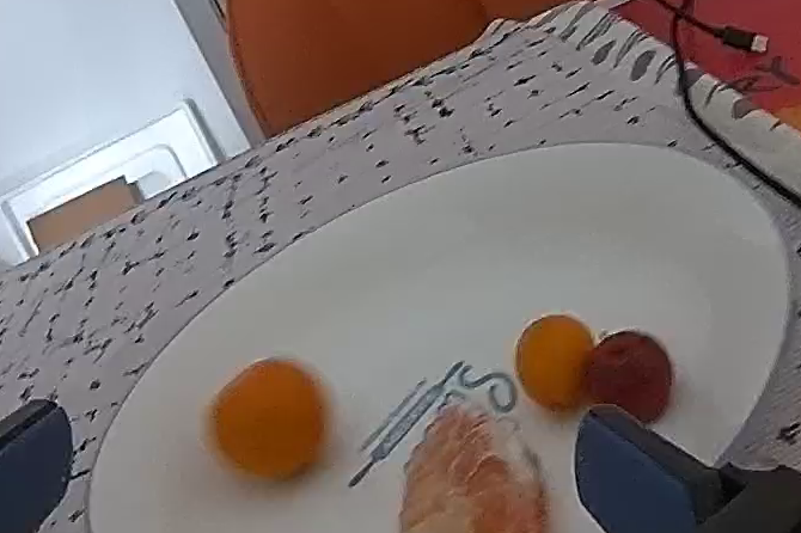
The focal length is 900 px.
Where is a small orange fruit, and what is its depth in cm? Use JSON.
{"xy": [269, 416], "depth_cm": 25.1}
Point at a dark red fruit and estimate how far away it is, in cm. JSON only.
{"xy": [628, 373], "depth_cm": 21.2}
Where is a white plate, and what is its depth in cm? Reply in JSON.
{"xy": [422, 281], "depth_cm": 31.2}
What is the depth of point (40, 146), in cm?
181.5
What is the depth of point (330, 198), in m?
0.446
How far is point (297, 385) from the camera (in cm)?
25.4
